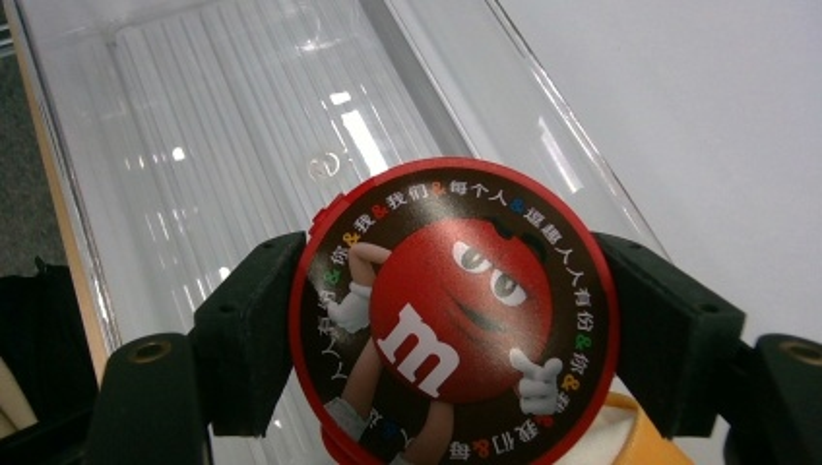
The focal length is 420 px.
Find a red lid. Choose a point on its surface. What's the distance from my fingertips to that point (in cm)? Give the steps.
Where the fingertips would meet: pixel (443, 256), depth ~ 11.2 cm
Red lid: pixel (456, 310), depth ~ 7.2 cm
Forward = object depth - fingertip depth = 7.2 - 11.2 = -4.0 cm
Right of the fingertips ~ -0.1 cm
Down from the fingertips ~ 0.7 cm
Distance = sqrt(forward**2 + right**2 + down**2) = sqrt((-4.0)**2 + (-0.1)**2 + 0.7**2) = 4.1 cm
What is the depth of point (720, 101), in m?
0.241
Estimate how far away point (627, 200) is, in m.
0.218
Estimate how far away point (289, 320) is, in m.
0.074
